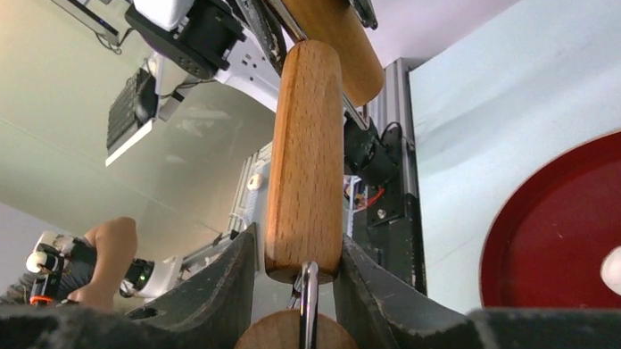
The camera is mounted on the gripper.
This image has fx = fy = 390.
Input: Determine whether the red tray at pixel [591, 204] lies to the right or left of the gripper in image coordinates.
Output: right
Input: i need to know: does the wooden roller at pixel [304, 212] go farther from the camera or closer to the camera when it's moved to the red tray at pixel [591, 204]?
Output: farther
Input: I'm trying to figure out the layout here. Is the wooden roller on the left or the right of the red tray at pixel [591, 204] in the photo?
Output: left
